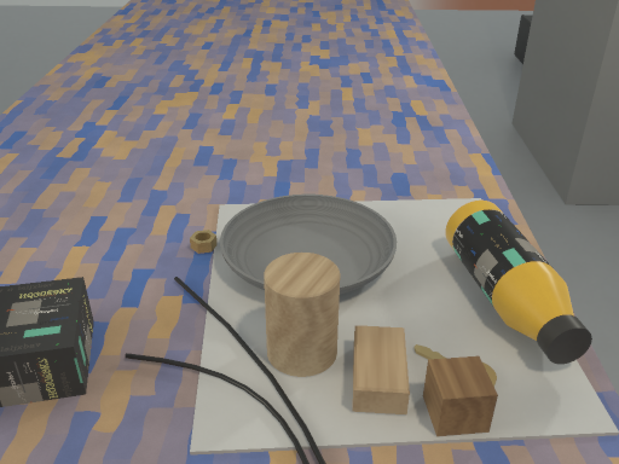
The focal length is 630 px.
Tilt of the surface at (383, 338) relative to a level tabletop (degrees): 0 deg
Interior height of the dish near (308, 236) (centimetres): 1.8 cm
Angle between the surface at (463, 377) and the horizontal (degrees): 0 deg
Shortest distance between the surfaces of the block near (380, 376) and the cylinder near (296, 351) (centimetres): 1.1 cm
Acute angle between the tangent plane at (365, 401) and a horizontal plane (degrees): 90 deg
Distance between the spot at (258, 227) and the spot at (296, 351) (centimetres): 17.3 cm
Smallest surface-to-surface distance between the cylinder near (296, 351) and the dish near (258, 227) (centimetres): 1.5 cm
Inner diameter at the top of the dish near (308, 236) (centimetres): 13.5 cm
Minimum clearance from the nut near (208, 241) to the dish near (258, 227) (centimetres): 1.3 cm
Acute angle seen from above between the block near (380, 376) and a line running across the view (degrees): 86 deg
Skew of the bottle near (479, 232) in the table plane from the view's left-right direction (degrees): 79 deg
